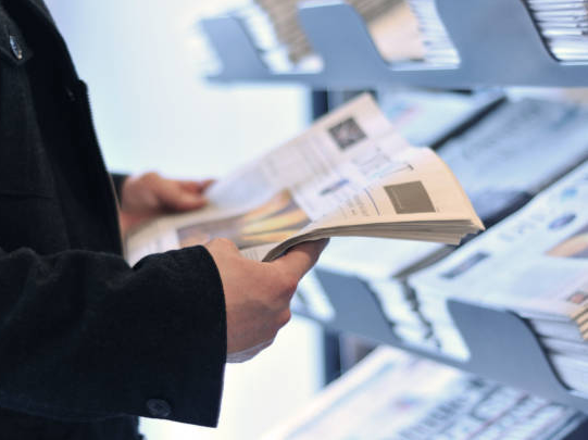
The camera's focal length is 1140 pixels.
The point at 410,218 closer than the open newspaper at pixel 326,192?
yep
Guess how far the point at 4,202 is from the lens. Use meters.
1.14 metres
What is the depth value of the point at 474,75, in meters?
1.21 metres
